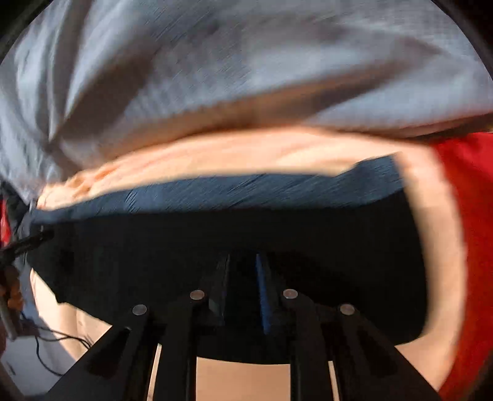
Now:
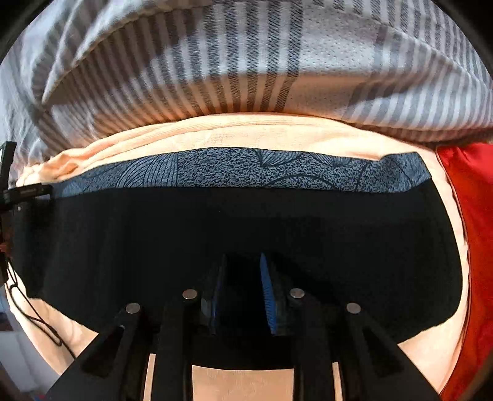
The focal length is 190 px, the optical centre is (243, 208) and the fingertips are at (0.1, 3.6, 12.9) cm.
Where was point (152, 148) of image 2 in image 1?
[147, 174]
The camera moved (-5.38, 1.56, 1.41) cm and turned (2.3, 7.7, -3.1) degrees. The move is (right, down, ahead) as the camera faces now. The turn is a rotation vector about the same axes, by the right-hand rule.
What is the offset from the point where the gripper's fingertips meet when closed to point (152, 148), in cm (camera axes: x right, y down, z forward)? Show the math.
Same point in image 1: (147, 174)
Lens distortion: too large to triangulate
Depth by eye ≈ 14.9 cm
Right of the camera ≈ -8.1 cm
Down from the camera ≈ -5.3 cm
Offset = (right, down, depth) - fingertips = (-8.1, -5.3, 14.9) - (0.1, 3.6, 12.9) = (-8.2, -8.9, 2.0) cm
Would closing now pinch that exact spot? no
